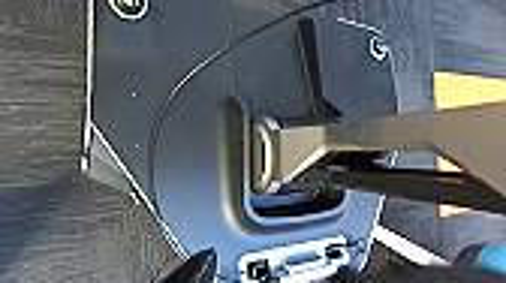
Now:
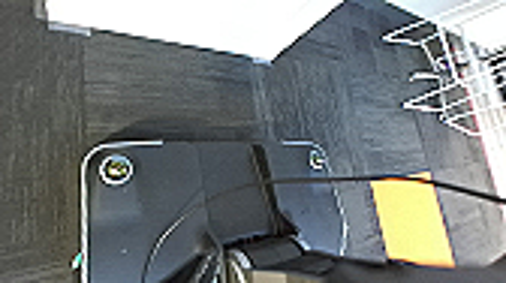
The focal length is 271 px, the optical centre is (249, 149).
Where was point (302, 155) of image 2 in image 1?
[360, 38]
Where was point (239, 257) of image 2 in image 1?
[267, 120]
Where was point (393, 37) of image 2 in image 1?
out of view
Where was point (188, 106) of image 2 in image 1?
out of view
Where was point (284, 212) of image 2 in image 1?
[329, 98]
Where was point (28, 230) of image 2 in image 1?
[53, 89]
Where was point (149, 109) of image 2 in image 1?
out of view
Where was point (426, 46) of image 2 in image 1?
out of view
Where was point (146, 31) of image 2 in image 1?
out of view
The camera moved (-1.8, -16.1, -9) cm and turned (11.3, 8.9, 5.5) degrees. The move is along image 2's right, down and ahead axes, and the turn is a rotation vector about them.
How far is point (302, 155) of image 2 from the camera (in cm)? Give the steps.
Match in image 1: (360, 38)
Lens distortion: small
Without the rotation = (360, 38) rotated by (-11.3, -8.9, -5.5) degrees = (301, 93)
Shift in y = 93 - 155 = -62 px
Pixels from centre = 93 - 149 = -56 px
Depth = (focal length * move down - pixels from centre * move ahead) / shift = (271 * (-16.1) - (-56) * (-9)) / (-62) = (-4363.1 - 504) / (-62) = -4867.1 / (-62) = 78.5 cm
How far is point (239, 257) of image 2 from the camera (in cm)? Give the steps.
Match in image 1: (267, 120)
Lens distortion: small
Without the rotation = (267, 120) rotated by (-11.3, -8.9, -5.5) degrees = (224, 174)
Shift in y = 174 - 257 = -83 px
Pixels from centre = 174 - 149 = 25 px
Depth = (focal length * move down - pixels from centre * move ahead) / shift = (271 * (-16.1) - 25 * (-9)) / (-83) = (-4363.1 - (-225)) / (-83) = -4138.1 / (-83) = 49.9 cm
